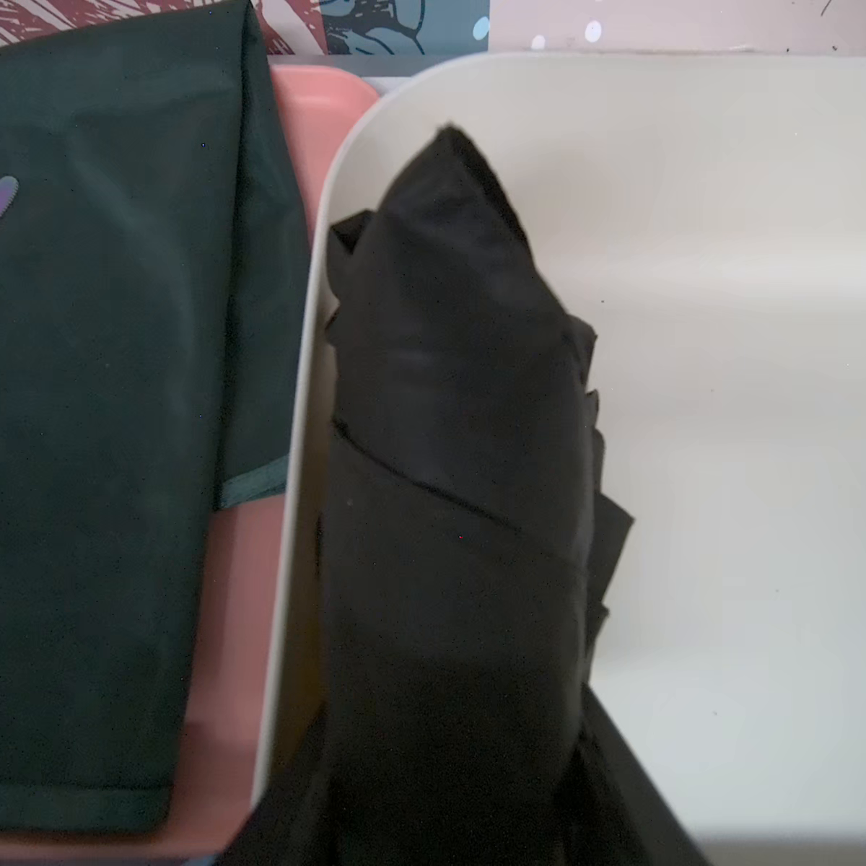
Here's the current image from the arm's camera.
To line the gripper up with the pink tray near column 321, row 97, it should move 6 centimeters left and 11 centimeters up.
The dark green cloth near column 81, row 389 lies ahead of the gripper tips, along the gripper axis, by 9 centimeters.
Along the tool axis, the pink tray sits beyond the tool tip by 20 centimeters.
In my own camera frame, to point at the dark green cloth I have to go up.
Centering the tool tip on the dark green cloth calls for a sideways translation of 13 centimeters left.
